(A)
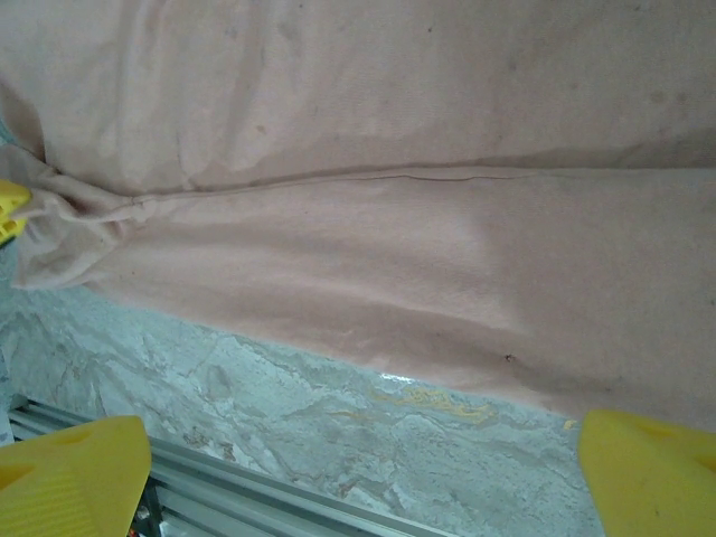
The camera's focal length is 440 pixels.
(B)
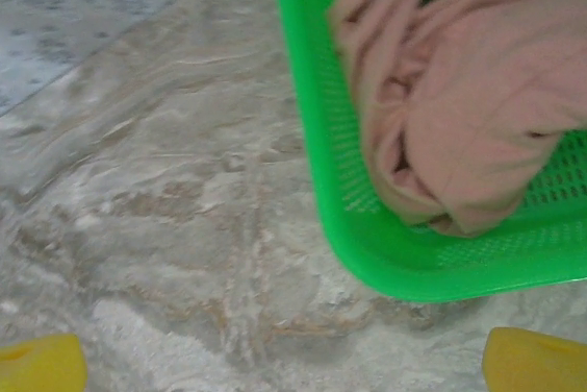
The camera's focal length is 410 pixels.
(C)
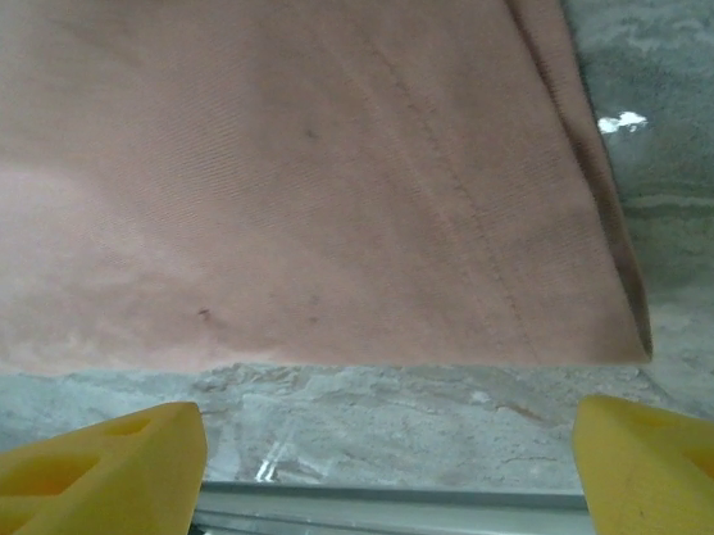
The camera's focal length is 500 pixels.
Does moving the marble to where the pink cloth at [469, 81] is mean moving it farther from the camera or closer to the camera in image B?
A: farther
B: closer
B
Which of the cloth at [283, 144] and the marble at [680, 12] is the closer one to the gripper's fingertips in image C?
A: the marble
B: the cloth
B
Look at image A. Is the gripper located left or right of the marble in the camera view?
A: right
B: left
B
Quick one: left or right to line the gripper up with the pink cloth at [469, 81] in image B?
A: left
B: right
B
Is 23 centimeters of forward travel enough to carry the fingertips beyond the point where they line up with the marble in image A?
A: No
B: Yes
B
